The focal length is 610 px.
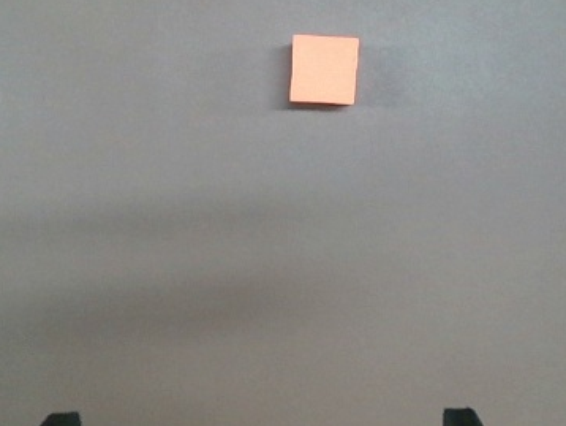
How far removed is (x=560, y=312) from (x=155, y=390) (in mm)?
435

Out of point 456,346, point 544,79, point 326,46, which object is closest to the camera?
point 326,46

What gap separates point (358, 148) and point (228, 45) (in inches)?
6.52

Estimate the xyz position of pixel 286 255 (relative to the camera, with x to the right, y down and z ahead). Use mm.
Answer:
(4, 44, 636)

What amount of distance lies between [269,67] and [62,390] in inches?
16.06

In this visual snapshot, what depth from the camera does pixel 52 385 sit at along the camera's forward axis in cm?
66.9

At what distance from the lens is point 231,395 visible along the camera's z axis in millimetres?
660

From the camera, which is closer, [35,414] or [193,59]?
[193,59]

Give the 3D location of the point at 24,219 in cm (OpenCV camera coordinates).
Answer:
(-26.9, 0.6, 64.5)

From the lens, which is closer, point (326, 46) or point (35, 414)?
point (326, 46)

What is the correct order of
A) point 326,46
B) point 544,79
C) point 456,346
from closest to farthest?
1. point 326,46
2. point 544,79
3. point 456,346

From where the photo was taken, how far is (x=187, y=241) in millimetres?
639

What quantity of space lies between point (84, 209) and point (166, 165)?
0.10 meters

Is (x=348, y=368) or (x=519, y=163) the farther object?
(x=348, y=368)

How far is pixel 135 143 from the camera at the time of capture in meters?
0.63

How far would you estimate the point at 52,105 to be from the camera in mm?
626

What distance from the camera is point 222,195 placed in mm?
630

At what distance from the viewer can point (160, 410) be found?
667 millimetres

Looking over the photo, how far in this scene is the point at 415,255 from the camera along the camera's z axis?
2.064 ft

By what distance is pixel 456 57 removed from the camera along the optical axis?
599mm

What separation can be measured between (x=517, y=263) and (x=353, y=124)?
8.77 inches

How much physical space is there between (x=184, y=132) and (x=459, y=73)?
0.28m

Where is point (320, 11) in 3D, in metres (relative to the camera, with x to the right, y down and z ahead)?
(0.037, -0.199, 0.600)
